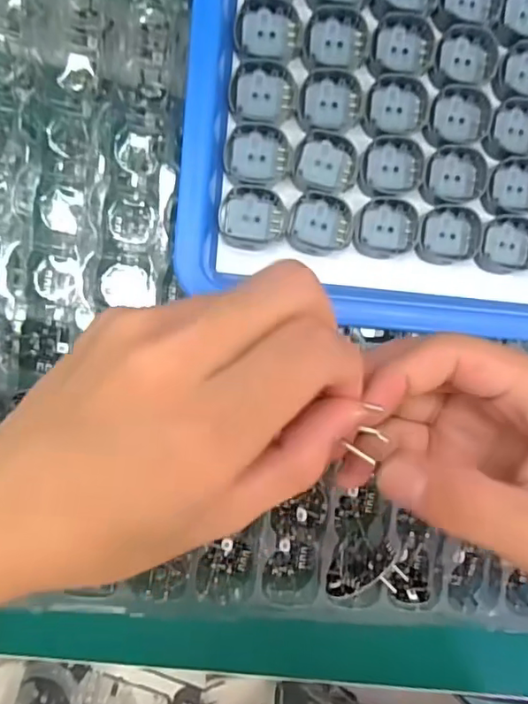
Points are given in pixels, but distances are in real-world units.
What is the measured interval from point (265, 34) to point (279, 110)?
3.2cm

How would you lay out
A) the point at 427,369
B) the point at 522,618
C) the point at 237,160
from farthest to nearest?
the point at 522,618, the point at 237,160, the point at 427,369

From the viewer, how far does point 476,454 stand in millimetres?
202

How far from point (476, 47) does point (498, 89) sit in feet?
0.07

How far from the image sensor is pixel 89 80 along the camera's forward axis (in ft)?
0.85

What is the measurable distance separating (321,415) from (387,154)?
0.14 meters

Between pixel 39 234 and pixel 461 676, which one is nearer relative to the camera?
pixel 39 234

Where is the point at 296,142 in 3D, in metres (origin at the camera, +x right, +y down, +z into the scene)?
(0.015, -0.092, 0.239)

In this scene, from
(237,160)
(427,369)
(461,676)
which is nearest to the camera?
(427,369)

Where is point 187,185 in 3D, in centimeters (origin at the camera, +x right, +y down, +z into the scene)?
(-3.0, -6.7, 22.0)

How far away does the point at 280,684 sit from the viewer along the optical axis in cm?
29.6

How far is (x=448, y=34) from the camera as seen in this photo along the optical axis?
0.803 ft

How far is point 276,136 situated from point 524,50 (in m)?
0.12

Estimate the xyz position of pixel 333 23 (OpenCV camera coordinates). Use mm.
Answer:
(31, -144, 238)

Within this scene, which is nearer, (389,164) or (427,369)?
(427,369)

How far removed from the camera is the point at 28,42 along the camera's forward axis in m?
0.26

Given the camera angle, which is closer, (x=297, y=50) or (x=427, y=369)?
(x=427, y=369)

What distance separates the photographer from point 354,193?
243 millimetres

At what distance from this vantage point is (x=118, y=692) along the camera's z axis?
0.953 ft

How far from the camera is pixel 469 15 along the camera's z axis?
0.808 ft

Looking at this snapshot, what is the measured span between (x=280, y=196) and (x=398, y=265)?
0.209 ft

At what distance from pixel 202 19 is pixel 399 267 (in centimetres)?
13.2

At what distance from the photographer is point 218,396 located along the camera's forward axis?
0.433 feet
